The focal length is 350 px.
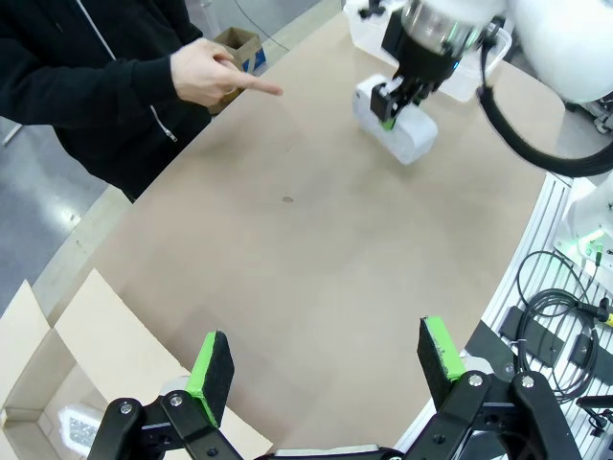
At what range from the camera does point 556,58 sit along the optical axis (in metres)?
0.21

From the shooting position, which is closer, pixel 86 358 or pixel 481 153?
pixel 86 358

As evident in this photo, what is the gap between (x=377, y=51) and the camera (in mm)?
647

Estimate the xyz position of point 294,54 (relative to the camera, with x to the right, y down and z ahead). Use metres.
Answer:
(-0.024, -0.402, 0.708)

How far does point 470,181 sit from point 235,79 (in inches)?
16.32

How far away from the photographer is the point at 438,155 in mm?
570

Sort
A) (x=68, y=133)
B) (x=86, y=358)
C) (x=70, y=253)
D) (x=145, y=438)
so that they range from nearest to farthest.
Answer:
(x=145, y=438)
(x=86, y=358)
(x=68, y=133)
(x=70, y=253)

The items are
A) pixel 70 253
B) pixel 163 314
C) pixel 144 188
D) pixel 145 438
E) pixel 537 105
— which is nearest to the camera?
pixel 145 438

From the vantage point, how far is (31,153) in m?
1.89

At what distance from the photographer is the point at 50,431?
17.27 inches

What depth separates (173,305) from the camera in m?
0.52

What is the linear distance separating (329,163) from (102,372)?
481 millimetres

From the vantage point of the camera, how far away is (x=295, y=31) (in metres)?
2.13

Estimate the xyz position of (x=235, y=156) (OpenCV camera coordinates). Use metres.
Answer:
(-0.128, -0.140, 0.613)

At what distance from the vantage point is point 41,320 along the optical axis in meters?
0.42

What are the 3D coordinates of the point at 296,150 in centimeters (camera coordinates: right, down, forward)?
(-1.5, -14.6, 60.3)

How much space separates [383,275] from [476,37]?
34.7 centimetres

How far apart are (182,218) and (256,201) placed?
0.13m

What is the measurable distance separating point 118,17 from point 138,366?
0.57 meters

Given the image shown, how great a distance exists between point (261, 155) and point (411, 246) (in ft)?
0.99

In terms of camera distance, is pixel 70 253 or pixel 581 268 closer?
pixel 581 268

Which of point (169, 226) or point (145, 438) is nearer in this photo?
point (145, 438)

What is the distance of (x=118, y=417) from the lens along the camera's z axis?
80 millimetres
